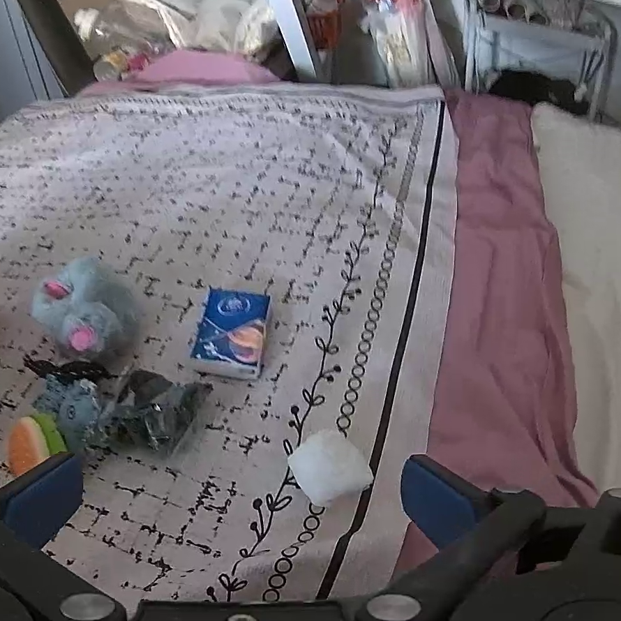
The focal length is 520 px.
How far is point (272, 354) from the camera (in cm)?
42.0
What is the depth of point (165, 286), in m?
0.483
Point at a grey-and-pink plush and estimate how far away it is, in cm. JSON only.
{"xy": [88, 311], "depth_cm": 39.2}
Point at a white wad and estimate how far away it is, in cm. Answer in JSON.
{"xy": [328, 465], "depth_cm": 32.2}
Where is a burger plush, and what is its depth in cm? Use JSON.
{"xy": [35, 444], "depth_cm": 33.6}
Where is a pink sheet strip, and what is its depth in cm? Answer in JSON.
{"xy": [498, 290], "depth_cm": 40.7}
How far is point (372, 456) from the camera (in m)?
0.352
